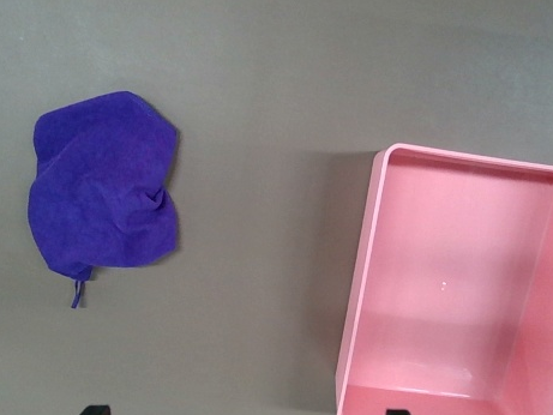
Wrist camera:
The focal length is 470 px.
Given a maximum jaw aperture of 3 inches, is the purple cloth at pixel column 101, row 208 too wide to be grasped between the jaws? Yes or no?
Yes.
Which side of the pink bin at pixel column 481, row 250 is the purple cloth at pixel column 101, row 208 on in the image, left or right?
Left.
